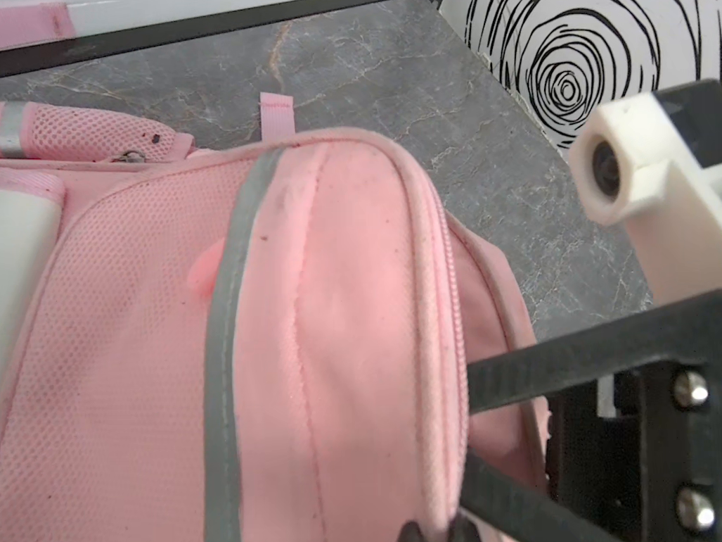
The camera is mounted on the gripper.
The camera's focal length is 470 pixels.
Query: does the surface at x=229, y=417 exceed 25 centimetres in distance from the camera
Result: No.
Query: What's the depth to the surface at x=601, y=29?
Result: 45.9 centimetres.
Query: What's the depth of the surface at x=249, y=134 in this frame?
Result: 38.8 centimetres.
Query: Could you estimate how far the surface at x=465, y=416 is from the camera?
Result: 9.6 centimetres.
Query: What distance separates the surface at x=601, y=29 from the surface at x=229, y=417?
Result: 51.9 centimetres.
